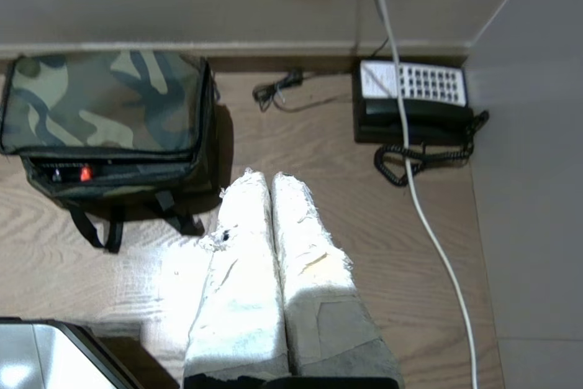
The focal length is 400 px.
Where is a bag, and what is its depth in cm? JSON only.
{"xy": [106, 125], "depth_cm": 61.6}
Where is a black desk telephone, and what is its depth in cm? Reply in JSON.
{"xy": [440, 116], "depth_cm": 71.9}
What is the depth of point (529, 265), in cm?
59.8
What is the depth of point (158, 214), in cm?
75.6
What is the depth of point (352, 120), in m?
0.802
